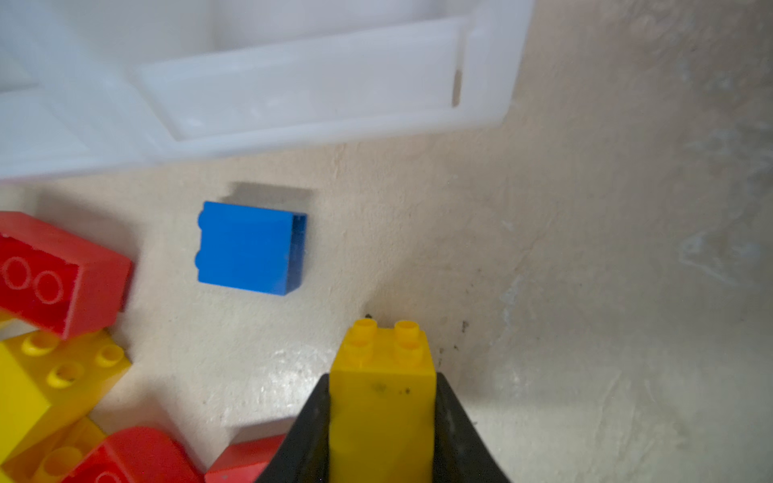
Q: If the camera photo were rotated 360 degrees, which side of the small yellow lego at pixel x=383, y=401 would the lone blue lego at pixel x=246, y=248 appear on: right or left?
a) left
b) right
A: a)
Q: After a horizontal mirror of the image, is the small yellow lego at pixel x=383, y=401 found to the left or right of the lone blue lego at pixel x=246, y=248?
a) right
b) left
A: b)
Q: A scanner reads this picture one horizontal line at a time, beginning with the bottom line. Which of the lone blue lego at pixel x=246, y=248 or the small yellow lego at pixel x=383, y=401 does it reach first?
a) the small yellow lego
b) the lone blue lego
A: a)
Q: If a gradient fades the image to black at its top edge, which of the lone blue lego at pixel x=246, y=248 or the small yellow lego at pixel x=383, y=401 would be dimmed more?
a) the small yellow lego
b) the lone blue lego
A: b)
